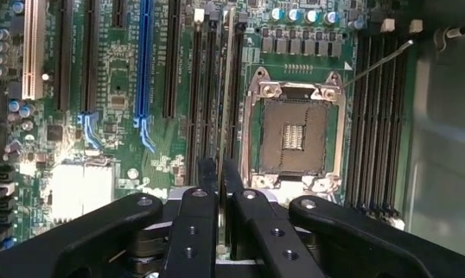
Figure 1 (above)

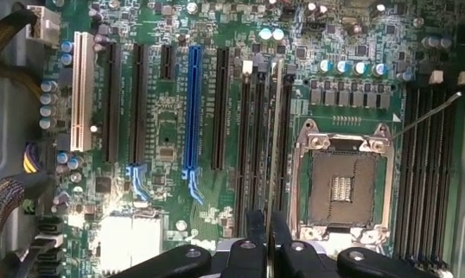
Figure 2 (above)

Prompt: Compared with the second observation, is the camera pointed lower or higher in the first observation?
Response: Lower.

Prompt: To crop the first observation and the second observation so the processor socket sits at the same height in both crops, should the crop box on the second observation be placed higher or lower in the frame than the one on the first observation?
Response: Lower.

